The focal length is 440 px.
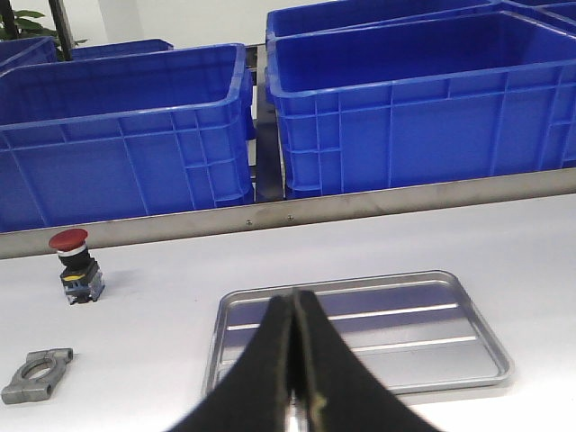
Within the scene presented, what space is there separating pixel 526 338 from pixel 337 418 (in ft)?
1.22

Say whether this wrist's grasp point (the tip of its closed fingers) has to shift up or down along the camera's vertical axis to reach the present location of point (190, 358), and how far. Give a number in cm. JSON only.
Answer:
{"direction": "down", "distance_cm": 10.3}

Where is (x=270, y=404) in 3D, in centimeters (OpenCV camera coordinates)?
(-0.2, 3.0, 6.8)

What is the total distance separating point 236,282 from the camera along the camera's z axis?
0.49 metres

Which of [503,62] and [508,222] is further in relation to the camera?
[503,62]

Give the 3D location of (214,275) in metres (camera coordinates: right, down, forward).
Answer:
(-0.081, 0.081, 0.510)

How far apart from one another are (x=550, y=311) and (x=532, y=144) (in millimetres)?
271

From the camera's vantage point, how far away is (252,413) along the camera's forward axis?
0.216 feet

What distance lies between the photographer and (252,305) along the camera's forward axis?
44.9 centimetres

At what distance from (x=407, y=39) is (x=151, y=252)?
0.57 m

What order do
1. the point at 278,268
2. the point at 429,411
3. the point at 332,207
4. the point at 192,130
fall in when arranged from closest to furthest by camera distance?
1. the point at 429,411
2. the point at 278,268
3. the point at 192,130
4. the point at 332,207

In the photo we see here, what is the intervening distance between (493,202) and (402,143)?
0.516ft

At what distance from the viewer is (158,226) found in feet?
1.99

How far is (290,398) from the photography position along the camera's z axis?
0.08 meters

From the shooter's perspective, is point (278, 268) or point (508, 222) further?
point (508, 222)

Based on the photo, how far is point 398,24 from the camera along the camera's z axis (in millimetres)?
785

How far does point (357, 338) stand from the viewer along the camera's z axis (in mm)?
390

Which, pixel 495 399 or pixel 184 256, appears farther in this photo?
pixel 184 256

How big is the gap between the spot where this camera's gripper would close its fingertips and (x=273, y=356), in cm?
3.5

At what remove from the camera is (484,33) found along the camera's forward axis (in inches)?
31.38

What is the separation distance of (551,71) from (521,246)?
0.21 metres

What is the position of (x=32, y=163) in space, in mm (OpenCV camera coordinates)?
(-316, -53, 560)

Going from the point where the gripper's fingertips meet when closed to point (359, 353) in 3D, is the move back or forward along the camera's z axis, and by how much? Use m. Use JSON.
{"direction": "forward", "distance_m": 0.258}

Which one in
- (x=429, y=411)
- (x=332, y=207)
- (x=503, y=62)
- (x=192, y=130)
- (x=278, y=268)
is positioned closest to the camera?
(x=429, y=411)

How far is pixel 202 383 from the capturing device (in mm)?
365

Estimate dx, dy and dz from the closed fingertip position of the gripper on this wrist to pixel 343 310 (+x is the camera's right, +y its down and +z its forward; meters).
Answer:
(0.053, 0.068, 0.310)
